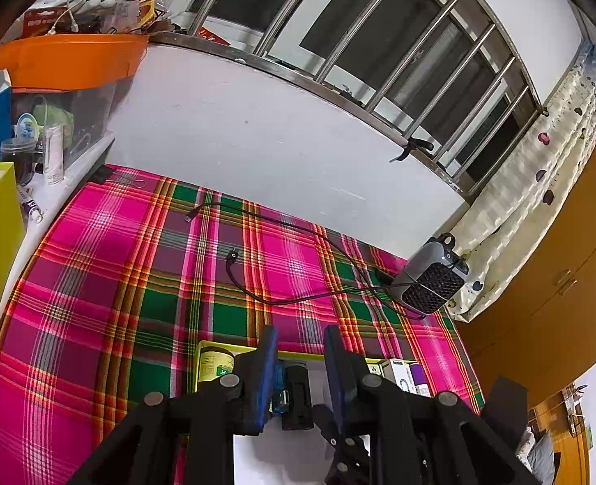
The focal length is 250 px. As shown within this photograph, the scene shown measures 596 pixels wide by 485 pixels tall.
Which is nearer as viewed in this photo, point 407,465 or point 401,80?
point 407,465

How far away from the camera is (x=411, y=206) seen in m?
0.739

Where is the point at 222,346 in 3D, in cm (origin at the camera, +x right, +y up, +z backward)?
(-6.2, -8.3, -18.7)

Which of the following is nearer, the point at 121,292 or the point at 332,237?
the point at 121,292

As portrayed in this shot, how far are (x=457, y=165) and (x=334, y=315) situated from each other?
0.754m

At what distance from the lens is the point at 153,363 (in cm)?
17.3

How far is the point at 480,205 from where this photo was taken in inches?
27.81

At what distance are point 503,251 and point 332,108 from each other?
77.8 centimetres

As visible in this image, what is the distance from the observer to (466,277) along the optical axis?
36.9cm

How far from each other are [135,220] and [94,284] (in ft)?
0.355

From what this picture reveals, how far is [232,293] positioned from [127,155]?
17.16 inches

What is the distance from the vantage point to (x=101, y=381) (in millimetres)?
134

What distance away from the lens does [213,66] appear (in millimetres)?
379

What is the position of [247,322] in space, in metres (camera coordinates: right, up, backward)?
(-0.054, -0.084, -0.254)

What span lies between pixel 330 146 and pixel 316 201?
0.509 ft

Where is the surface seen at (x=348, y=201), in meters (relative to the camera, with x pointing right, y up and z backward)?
(0.137, 0.113, -0.678)

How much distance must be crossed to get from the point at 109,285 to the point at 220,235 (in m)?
0.164

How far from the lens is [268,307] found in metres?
0.281

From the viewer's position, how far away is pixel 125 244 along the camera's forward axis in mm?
241

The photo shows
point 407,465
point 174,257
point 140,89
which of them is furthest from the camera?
point 140,89

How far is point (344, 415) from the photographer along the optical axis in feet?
0.210

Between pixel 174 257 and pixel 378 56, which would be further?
pixel 378 56

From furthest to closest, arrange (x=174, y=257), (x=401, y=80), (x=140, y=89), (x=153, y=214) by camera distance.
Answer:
1. (x=401, y=80)
2. (x=140, y=89)
3. (x=153, y=214)
4. (x=174, y=257)
